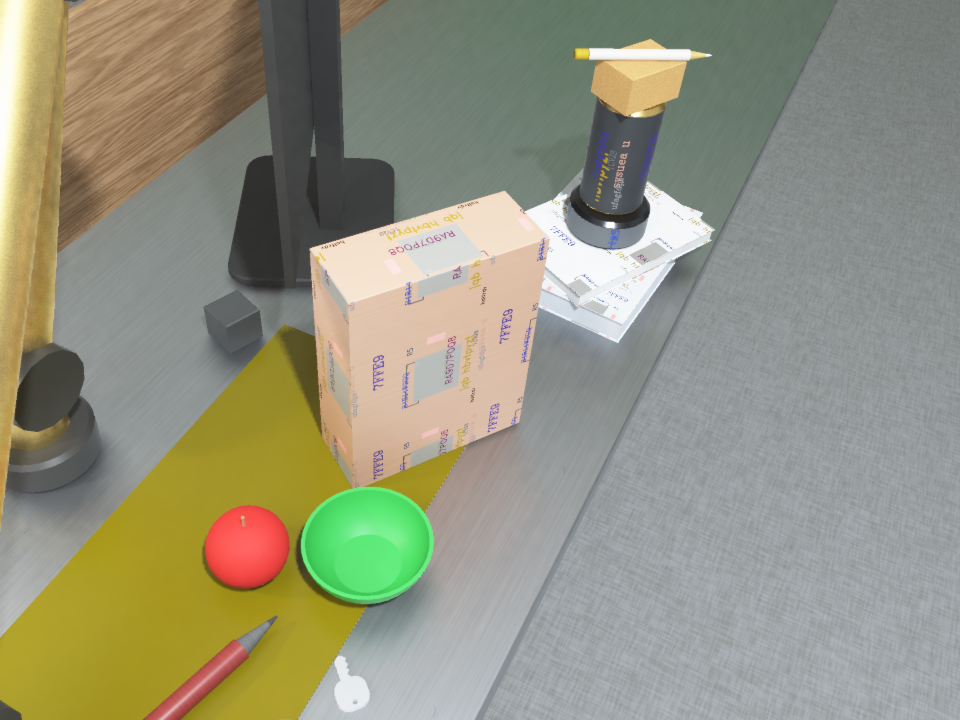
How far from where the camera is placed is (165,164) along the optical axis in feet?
4.450

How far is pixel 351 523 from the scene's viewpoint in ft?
2.498

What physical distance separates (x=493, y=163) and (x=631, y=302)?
299mm

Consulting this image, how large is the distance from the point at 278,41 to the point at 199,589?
40.9cm

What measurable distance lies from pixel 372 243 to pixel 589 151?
33.5cm

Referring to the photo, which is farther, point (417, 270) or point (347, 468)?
point (347, 468)

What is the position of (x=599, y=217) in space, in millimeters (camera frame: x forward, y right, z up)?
(961, 122, 145)

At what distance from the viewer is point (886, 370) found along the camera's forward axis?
1.989m

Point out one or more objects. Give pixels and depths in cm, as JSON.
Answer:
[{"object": "key", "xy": [349, 688], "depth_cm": 67.6}]

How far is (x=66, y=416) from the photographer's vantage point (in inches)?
30.48

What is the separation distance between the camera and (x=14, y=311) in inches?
21.49

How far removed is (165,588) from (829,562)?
4.161ft

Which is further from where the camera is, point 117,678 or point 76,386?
point 76,386

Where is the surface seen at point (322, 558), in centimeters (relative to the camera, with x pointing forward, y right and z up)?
(73.7, -12.3, -15.5)

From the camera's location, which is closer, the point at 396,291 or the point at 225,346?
the point at 396,291

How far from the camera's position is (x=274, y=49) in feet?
2.050

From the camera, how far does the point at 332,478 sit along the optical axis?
2.639 ft

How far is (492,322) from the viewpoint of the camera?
2.428 ft
